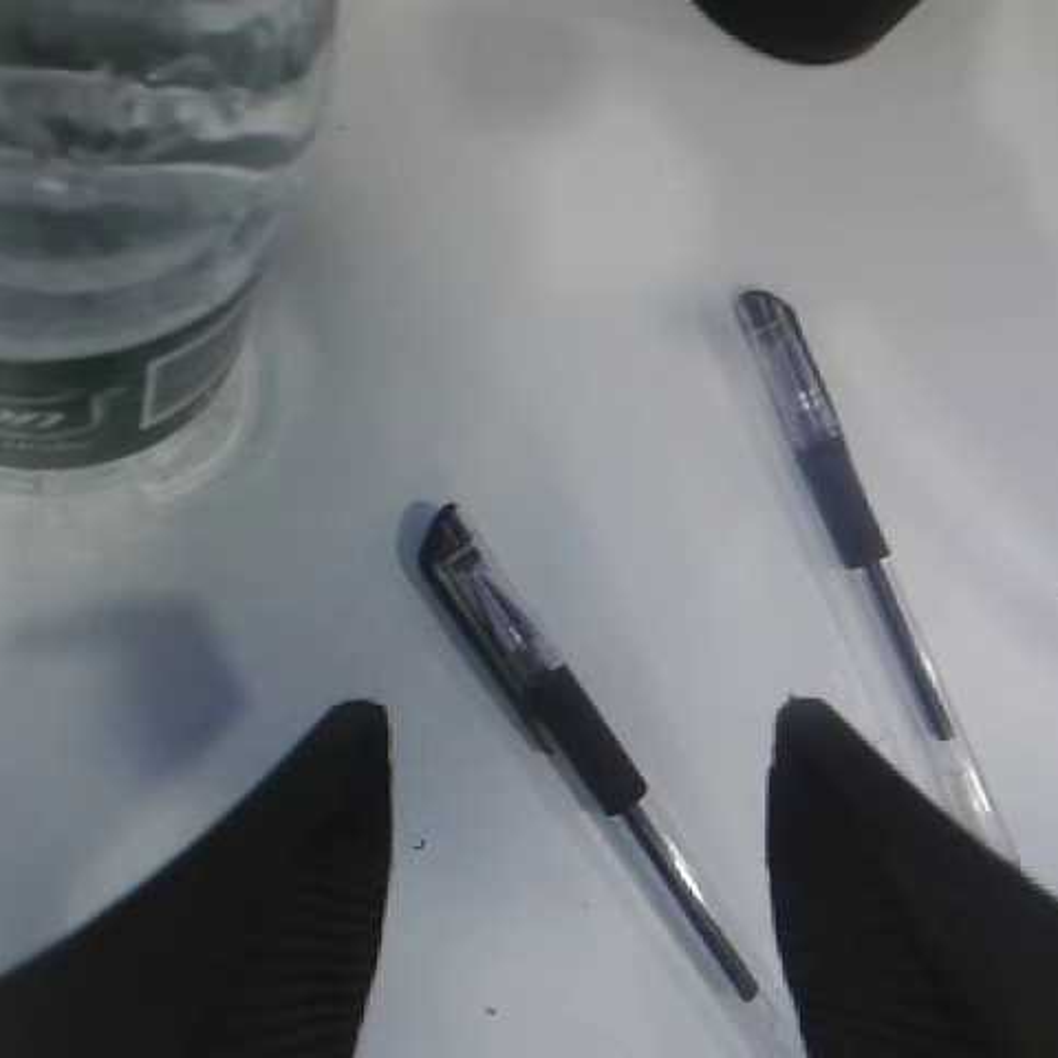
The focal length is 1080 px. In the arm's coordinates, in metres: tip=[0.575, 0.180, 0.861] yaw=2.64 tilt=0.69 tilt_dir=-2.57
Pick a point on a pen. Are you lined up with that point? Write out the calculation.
Pen: at (554, 706)
Spot straight below the gripper: (400, 762)
Offset right in the picture ≈ 0.029 m
Offset up in the picture ≈ 0.010 m
Picture right, in the arm's axes = (cos(yaw), sin(yaw)) = (cos(2.64), sin(2.64)) = (-0.877, 0.481)
Picture up, in the arm's axes = (-sin(yaw), cos(yaw)) = (-0.481, -0.877)
Move = offset right × picture right + offset up × picture up = 0.029 × (-0.877, 0.481) + 0.010 × (-0.481, -0.877) = (-0.030, 0.005) m
Goal = tip + move = (0.575, 0.180) + (-0.030, 0.005) = (0.545, 0.185) m
Distance to move = √((-0.030)² + 0.005²) = 0.030 m
Lined up (within 0.02 m)? 0.030 ≥ 0.02, so no
